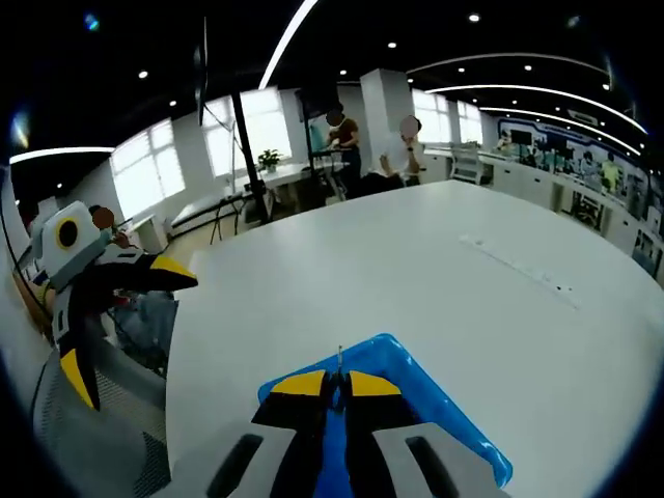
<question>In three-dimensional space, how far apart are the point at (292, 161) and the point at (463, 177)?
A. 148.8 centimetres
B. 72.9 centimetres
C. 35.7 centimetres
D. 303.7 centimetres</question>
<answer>D</answer>
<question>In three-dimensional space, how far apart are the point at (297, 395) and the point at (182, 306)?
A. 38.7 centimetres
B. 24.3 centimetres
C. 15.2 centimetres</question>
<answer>A</answer>
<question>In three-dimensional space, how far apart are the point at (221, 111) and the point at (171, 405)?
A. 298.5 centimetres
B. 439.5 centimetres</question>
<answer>B</answer>
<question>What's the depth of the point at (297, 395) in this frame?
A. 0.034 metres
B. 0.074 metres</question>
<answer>B</answer>
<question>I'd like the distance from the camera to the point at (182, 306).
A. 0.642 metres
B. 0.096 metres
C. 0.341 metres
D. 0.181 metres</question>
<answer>C</answer>
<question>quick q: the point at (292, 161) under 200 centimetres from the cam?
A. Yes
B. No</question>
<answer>B</answer>
